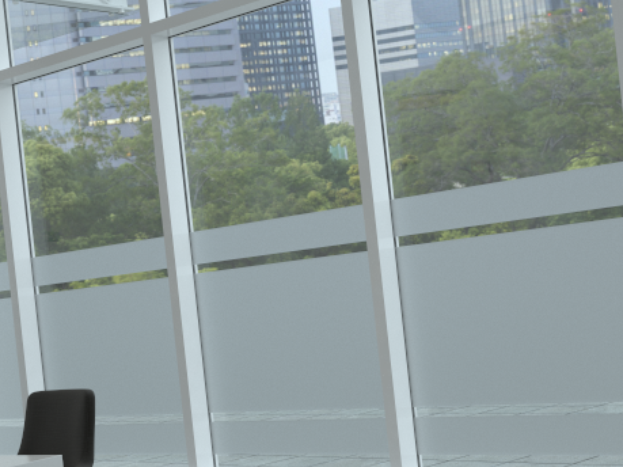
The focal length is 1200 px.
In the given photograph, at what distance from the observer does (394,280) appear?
7.09m

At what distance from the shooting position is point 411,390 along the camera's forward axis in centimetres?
708

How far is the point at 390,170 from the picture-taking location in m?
7.14

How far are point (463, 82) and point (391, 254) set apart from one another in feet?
3.48

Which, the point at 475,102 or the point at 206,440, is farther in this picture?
the point at 206,440

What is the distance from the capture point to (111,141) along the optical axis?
27.8 ft

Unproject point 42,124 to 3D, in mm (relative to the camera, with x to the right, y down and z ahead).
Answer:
(-1994, -813, 8859)

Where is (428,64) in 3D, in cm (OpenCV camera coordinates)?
(65, -95, 697)

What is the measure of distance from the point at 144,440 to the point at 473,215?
3.00 m

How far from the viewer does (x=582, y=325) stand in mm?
6438

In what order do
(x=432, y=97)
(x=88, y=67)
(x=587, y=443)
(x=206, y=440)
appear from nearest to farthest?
1. (x=587, y=443)
2. (x=432, y=97)
3. (x=206, y=440)
4. (x=88, y=67)

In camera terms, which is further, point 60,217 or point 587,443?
point 60,217

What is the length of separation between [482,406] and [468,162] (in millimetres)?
1365

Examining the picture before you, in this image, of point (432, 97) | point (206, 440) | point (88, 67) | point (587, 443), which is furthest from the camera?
point (88, 67)

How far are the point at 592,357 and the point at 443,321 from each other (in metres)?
0.90

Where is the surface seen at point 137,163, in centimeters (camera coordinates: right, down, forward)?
(-121, -49, 833)

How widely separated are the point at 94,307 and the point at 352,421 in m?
2.30

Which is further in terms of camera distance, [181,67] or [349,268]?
[181,67]

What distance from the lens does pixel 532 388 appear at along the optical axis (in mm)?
6618

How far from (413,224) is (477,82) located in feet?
2.89

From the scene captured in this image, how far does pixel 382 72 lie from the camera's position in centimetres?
716

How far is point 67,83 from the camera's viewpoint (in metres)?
8.70

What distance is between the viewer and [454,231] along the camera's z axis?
689cm
